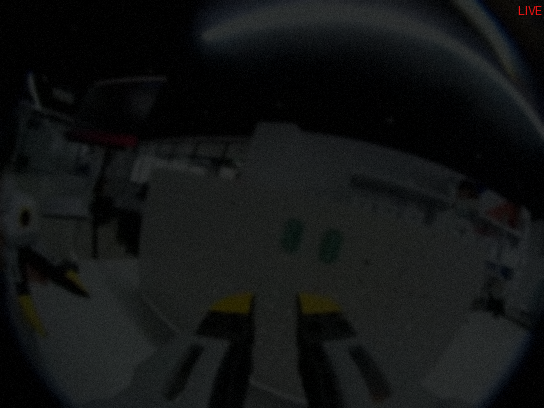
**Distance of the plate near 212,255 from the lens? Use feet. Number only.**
0.9

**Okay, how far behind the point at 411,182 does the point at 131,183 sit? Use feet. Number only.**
6.9

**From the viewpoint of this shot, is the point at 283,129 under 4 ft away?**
no

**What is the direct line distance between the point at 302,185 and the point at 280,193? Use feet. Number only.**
8.3

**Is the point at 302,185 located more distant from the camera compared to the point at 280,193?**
yes

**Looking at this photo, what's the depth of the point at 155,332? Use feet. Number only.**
0.9

